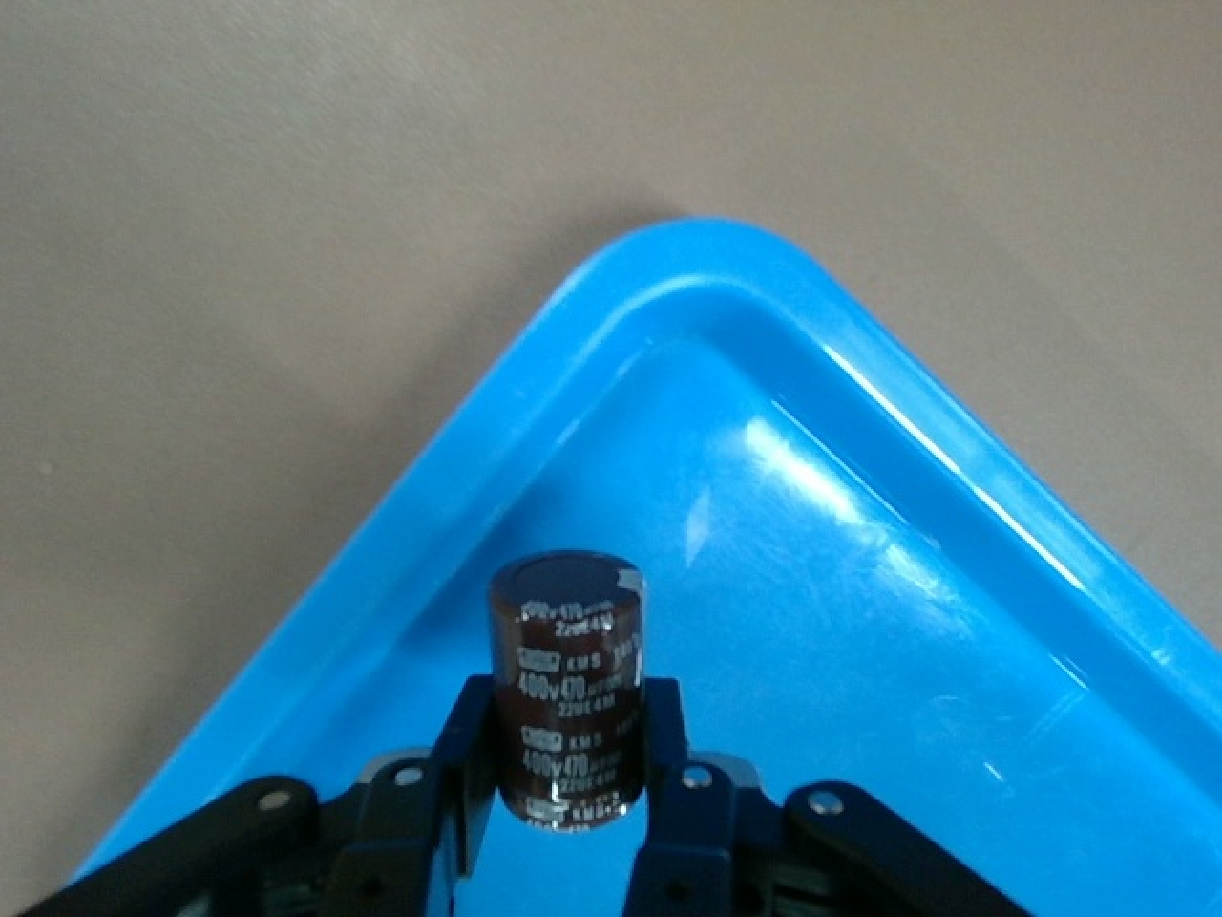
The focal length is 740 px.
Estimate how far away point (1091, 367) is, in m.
0.19
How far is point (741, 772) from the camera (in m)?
0.13
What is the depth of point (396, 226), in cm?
17.3
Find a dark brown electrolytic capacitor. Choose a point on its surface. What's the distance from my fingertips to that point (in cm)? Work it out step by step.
Where the fingertips would meet: at (570, 746), depth ~ 16.4 cm
Dark brown electrolytic capacitor: at (568, 688), depth ~ 13.0 cm
Ahead = object depth - fingertip depth = 13.0 - 16.4 = -3.4 cm
Right of the fingertips ~ 0.2 cm
Down from the fingertips ~ -2.3 cm
Distance = sqrt(ahead**2 + right**2 + down**2) = sqrt((-3.4)**2 + 0.2**2 + (-2.3)**2) = 4.1 cm
